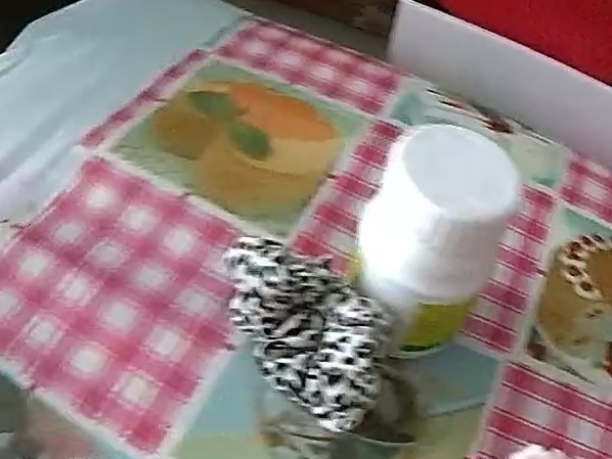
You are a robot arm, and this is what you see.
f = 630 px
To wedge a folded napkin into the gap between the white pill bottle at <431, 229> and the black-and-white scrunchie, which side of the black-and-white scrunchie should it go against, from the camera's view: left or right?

right

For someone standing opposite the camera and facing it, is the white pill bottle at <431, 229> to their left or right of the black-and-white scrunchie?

left

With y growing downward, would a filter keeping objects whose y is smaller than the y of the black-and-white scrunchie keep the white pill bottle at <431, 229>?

yes

